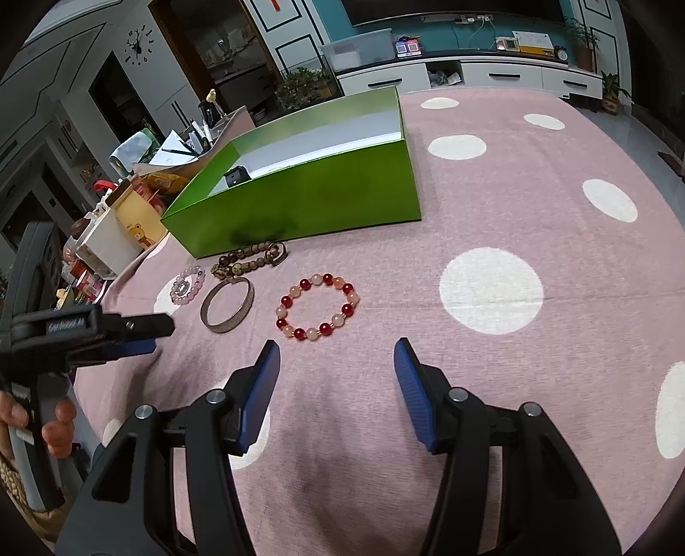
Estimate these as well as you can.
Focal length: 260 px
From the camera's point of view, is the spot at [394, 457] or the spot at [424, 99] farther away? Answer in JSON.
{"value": "spot at [424, 99]"}
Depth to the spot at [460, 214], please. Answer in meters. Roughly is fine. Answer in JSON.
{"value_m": 0.20}
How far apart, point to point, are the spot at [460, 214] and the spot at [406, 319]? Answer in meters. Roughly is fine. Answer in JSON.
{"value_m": 0.11}
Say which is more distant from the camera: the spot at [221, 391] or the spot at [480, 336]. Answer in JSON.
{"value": "spot at [480, 336]"}
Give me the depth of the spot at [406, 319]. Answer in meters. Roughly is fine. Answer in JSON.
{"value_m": 0.16}
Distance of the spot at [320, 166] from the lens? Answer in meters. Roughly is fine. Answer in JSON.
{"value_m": 0.18}
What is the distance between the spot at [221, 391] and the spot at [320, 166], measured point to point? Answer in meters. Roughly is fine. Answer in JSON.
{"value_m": 0.16}
